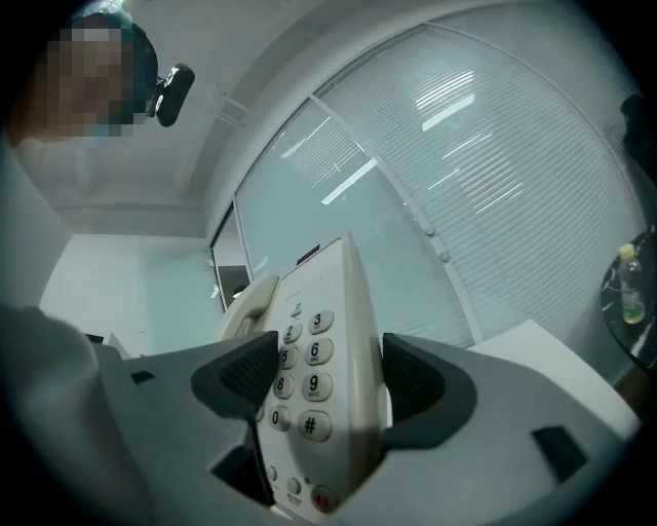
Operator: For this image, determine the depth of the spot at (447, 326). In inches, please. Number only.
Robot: 17.4
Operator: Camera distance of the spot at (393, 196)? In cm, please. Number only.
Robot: 54.4
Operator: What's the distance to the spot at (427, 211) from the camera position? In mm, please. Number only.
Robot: 474
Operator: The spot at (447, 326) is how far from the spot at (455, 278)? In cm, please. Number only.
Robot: 17.2
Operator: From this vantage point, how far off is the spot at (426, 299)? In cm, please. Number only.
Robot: 48.8
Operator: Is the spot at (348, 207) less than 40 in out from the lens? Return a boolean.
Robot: True
